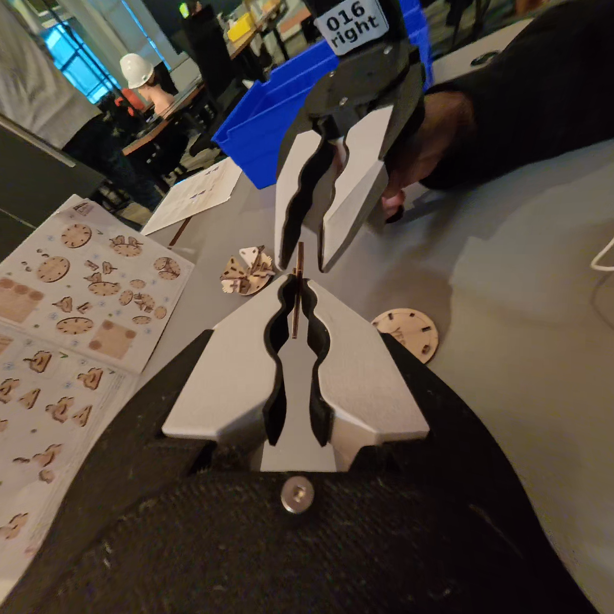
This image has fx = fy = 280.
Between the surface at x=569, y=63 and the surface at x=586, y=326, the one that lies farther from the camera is the surface at x=569, y=63.
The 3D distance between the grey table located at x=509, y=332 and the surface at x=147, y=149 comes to 266.7 centimetres.
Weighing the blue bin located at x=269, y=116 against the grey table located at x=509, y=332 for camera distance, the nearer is the grey table.
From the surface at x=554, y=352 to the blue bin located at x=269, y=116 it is 39.6 centimetres.
